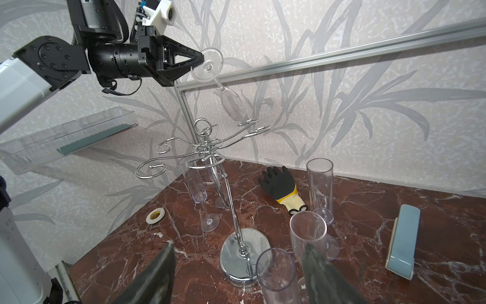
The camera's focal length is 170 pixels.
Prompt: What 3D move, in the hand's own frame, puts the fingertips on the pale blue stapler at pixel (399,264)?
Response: 327 mm to the right, 250 mm down, 145 mm forward.

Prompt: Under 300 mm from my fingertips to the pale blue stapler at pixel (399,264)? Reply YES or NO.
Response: NO.

